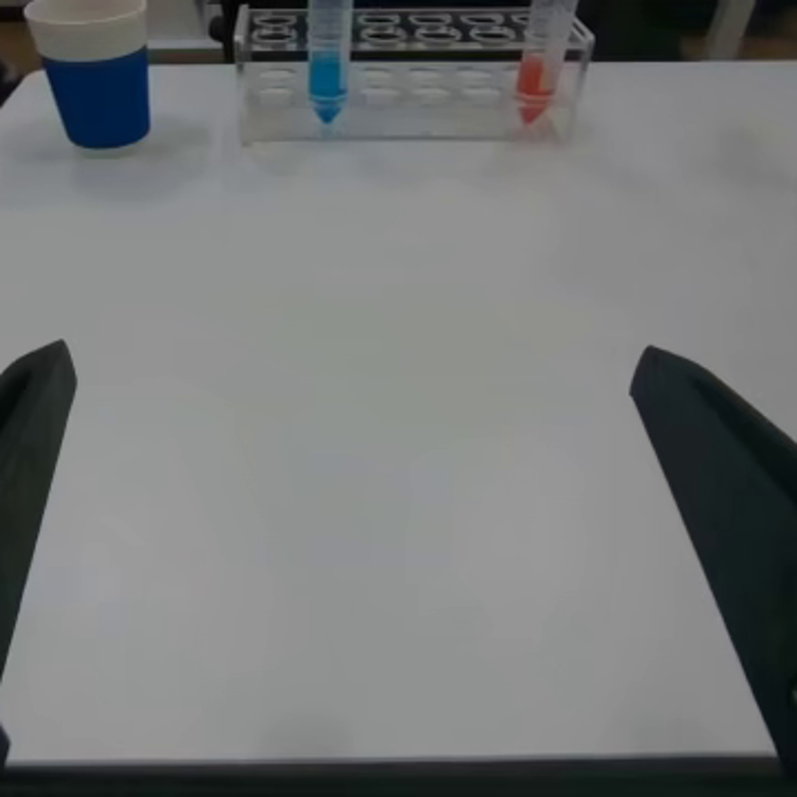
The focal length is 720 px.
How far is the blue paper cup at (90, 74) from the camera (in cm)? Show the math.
Real size ≈ 6.4 cm
Opposite edges: (47, 76), (147, 72)
Size in pixels = √((147 - 47)² + (76 - 72)²) = 100 px
Depth = focal length · real size / size in pixels = 720 · 6.4 / 100 = 46.1 cm
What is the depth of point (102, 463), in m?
0.295
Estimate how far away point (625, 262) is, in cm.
40.0
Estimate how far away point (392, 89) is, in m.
0.578
